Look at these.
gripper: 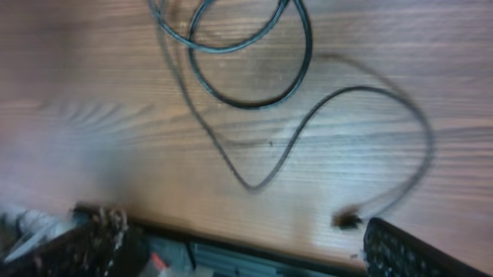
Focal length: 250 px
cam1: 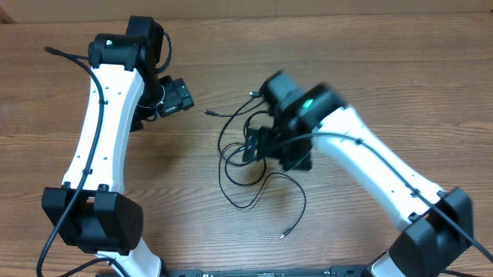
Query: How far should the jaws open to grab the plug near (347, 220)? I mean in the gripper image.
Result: 2.8 centimeters
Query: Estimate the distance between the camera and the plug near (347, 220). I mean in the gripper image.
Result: 27.5 centimeters
